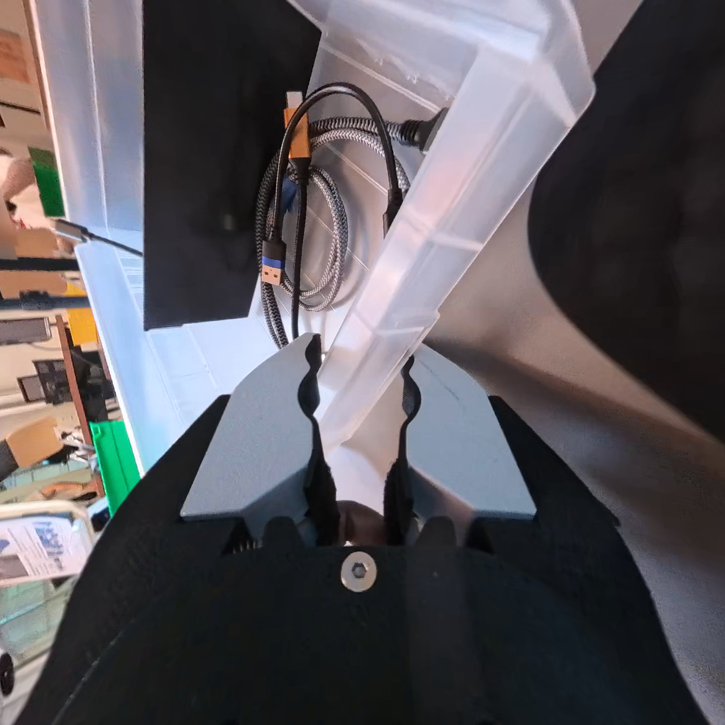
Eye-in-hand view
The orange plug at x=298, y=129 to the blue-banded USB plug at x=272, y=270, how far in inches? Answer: 2.9 inches
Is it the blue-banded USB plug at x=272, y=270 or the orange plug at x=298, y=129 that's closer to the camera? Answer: the orange plug
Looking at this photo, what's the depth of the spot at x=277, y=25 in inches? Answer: 5.2 inches
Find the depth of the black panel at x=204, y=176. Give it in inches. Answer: 6.2 inches
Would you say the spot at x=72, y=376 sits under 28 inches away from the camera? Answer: nope
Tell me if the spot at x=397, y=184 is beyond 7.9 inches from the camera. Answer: nope
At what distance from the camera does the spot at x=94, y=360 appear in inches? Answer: 80.2 inches
